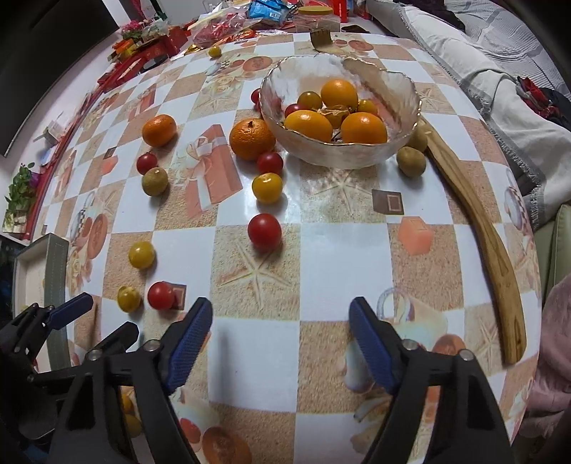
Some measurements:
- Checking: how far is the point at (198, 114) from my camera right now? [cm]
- Depth: 20.7 centimeters.
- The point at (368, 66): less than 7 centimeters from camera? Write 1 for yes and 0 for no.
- 0
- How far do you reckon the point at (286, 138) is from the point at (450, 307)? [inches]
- Around 6.4 inches, point to point.
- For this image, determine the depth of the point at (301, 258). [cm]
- Roughly 14.4 centimeters from the viewpoint.
